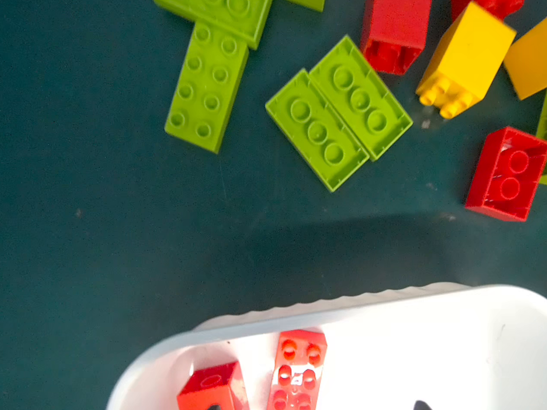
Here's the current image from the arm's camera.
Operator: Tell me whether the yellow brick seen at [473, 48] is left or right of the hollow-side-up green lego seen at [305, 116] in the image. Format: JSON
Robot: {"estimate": "right"}
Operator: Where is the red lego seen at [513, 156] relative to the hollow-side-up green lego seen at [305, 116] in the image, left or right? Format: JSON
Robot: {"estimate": "right"}
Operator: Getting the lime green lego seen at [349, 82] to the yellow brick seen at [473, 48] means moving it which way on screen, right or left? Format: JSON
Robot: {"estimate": "right"}
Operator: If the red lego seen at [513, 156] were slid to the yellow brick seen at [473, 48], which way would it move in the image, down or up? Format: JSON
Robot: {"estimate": "up"}
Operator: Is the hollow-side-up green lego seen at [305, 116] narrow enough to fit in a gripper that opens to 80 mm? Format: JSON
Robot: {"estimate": true}
